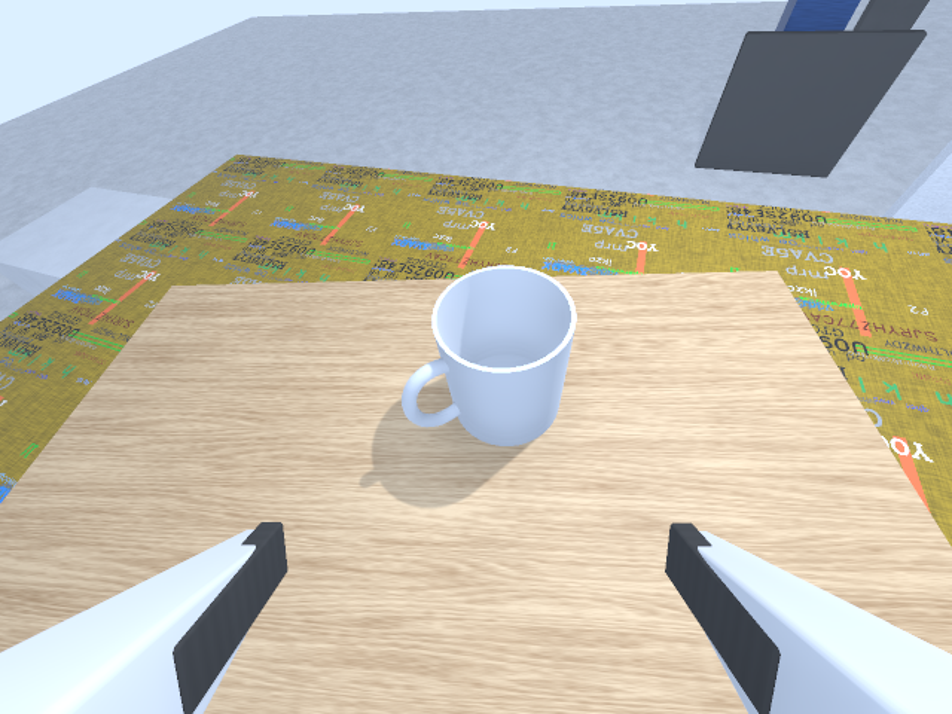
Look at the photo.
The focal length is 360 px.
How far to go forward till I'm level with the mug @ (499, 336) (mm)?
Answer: 243 millimeters
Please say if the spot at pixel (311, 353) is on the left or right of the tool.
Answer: left
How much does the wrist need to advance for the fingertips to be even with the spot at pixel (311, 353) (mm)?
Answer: 286 millimeters
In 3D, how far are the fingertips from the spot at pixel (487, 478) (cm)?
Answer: 20.1 centimeters
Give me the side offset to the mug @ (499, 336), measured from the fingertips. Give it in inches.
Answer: 0.8 inches to the right
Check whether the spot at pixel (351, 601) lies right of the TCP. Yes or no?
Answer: no
